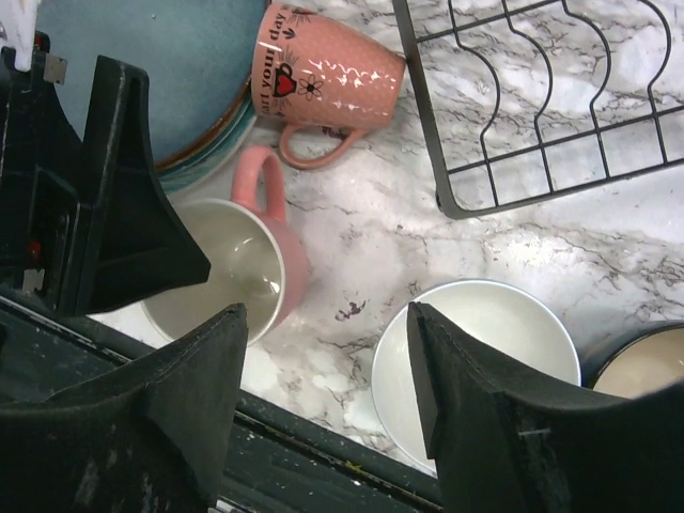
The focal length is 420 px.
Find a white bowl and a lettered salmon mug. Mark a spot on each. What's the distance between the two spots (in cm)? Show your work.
White bowl: at (499, 314), depth ≈ 27.9 cm
Lettered salmon mug: at (322, 74), depth ≈ 24.7 cm
Gap in the image plane ≈ 18.7 cm
Depth gap = 27.9 − 24.7 = 3.2 cm
Total distance = √(gap in the image plane² + depth gap²) = √(18.7² + 3.2²) = 19.0 cm
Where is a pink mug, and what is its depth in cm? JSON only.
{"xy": [254, 253], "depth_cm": 31.3}
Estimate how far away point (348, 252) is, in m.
0.311
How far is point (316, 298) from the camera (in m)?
0.315
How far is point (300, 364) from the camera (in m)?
0.318
